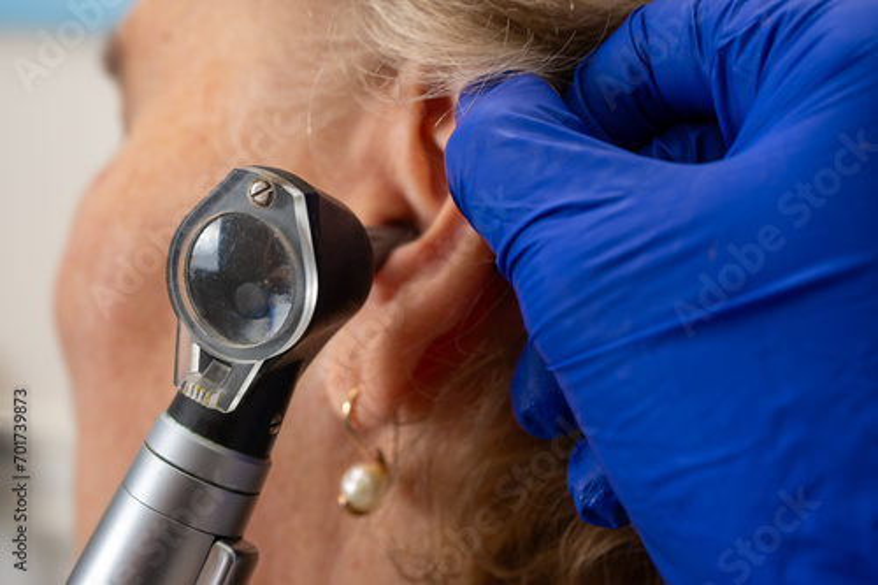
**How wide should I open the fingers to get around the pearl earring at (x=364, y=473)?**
~0.8 centimetres.

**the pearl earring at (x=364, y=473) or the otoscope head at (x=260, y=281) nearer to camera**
The otoscope head.

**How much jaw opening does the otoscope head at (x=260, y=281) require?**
~2.9 centimetres.

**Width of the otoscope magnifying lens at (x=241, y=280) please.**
~2.1 centimetres.

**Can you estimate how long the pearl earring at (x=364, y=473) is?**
~2.4 centimetres.

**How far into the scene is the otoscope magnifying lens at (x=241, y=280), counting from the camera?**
~19.7 centimetres.

